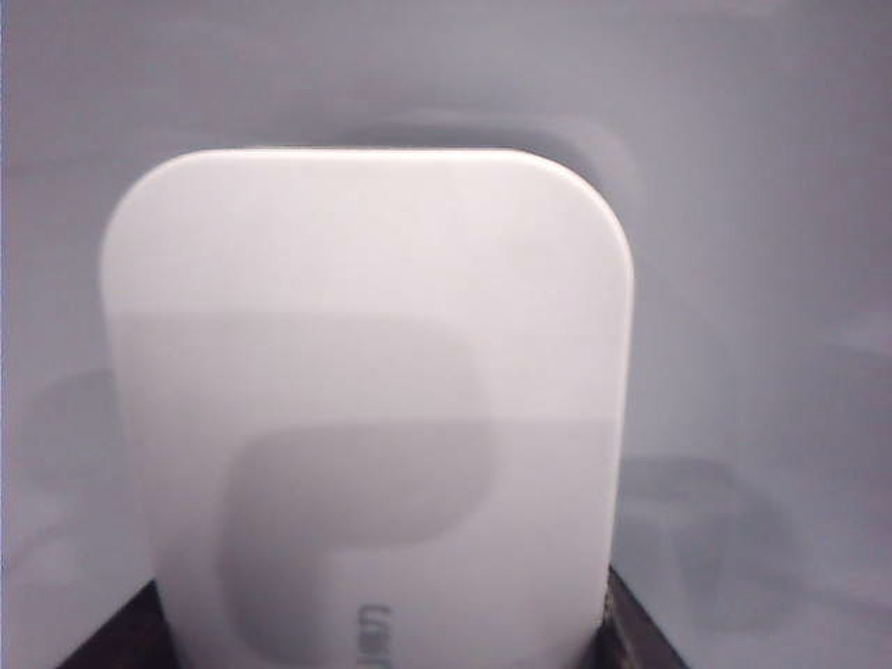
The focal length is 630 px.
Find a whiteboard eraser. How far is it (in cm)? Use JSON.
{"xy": [370, 420], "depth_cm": 7.7}
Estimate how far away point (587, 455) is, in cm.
7.9
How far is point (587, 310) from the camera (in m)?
0.07
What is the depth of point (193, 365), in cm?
7.6
